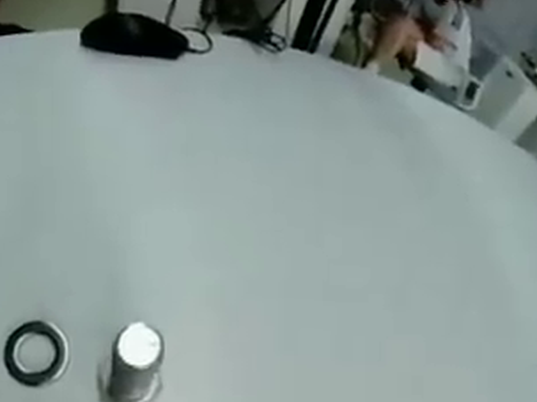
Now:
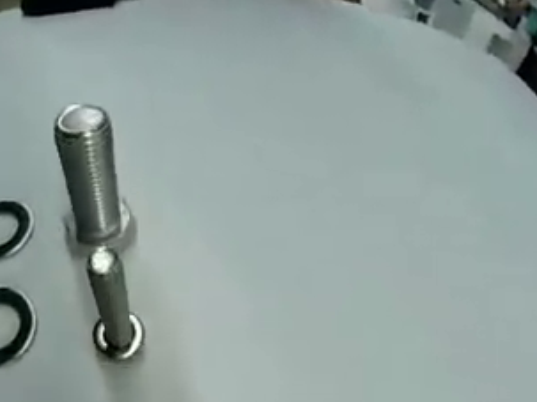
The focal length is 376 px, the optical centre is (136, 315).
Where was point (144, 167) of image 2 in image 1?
[176, 302]
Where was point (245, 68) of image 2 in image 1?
[293, 179]
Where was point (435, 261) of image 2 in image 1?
out of view
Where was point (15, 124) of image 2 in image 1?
[59, 210]
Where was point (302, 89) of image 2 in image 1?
[341, 216]
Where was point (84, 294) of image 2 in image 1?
out of view
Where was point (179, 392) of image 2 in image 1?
out of view
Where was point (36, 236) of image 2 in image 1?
[70, 360]
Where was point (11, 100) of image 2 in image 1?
[57, 171]
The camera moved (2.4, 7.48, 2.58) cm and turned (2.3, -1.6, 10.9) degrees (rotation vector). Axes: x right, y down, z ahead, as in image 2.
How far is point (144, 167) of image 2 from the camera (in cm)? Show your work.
In image 1: (176, 302)
Lens distortion: too large to triangulate
Depth by eye ≈ 18.8 cm
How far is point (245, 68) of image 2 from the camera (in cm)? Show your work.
In image 1: (293, 179)
Lens distortion: too large to triangulate
Depth by eye ≈ 23.7 cm
